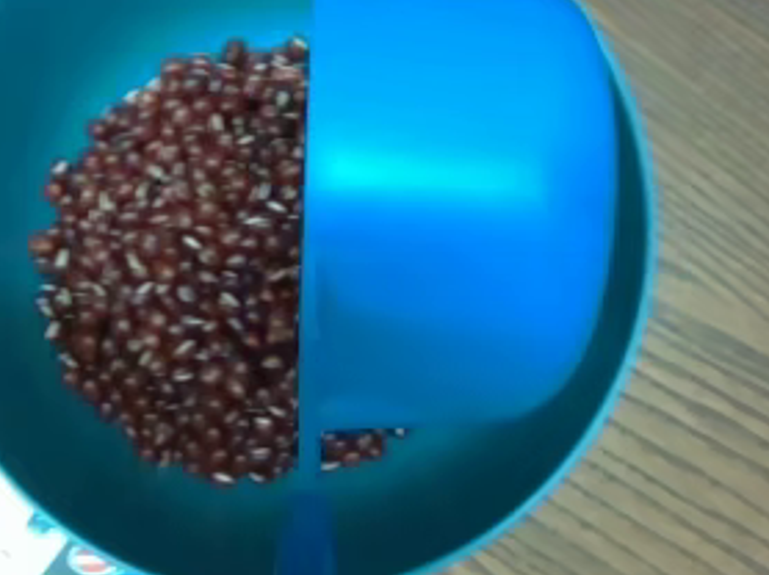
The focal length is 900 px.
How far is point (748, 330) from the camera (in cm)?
30.5
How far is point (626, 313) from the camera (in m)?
0.202
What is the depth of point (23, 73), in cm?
22.2
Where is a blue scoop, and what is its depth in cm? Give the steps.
Pixel: (463, 147)
Endpoints: (305, 191), (614, 204)
Span in the image = √((614 - 305)² + (204 - 191)²) = 309 px
Physical span ≈ 4.7 cm
Depth = focal length × physical span / span in the image = 900 × 4.7 / 309 = 13.7 cm
